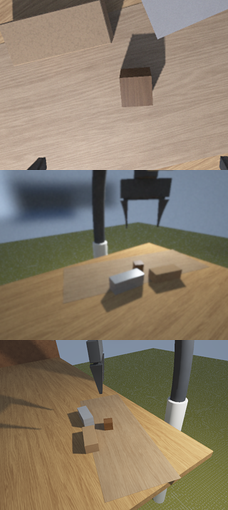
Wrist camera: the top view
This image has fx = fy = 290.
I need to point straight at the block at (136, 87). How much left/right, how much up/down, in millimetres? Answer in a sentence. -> Lining up the fingers on the block at (136, 87) means moving them 4 millimeters to the right and 0 millimeters up.
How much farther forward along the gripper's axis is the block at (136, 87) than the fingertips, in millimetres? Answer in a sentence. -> Along where the gripper points, the separation between its tips and the block at (136, 87) is 137 millimeters.
